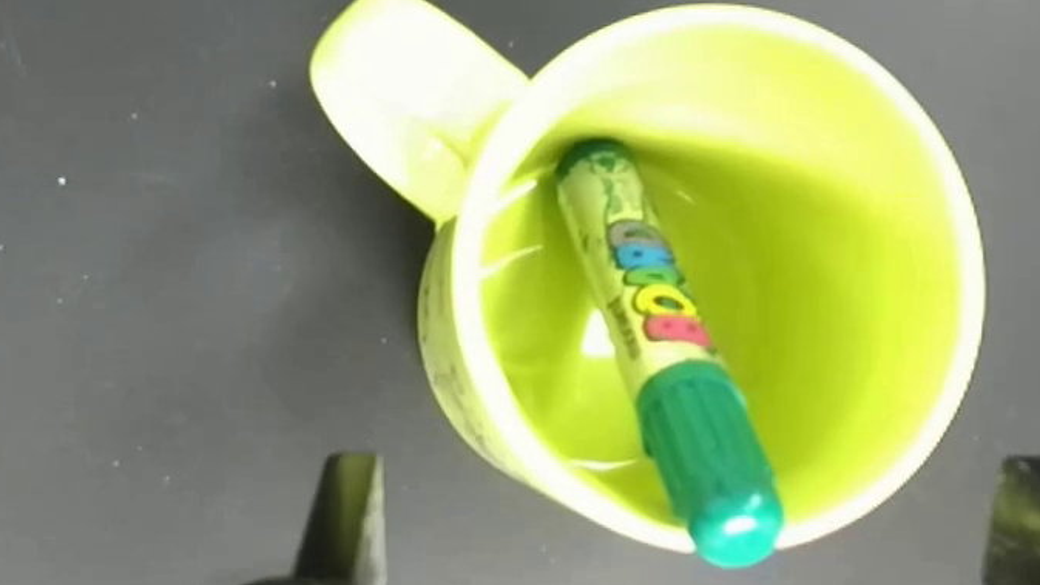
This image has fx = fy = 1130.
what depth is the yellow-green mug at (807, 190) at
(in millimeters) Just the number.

219

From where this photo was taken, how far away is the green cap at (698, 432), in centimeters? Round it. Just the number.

17

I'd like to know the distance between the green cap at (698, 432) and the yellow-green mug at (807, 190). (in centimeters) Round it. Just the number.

7

